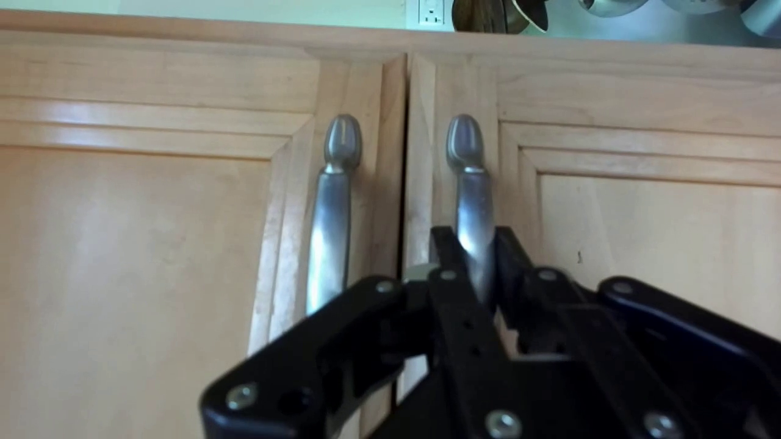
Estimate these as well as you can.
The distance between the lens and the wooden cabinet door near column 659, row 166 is 20 centimeters.
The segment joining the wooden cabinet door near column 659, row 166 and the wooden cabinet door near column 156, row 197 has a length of 22 centimeters.
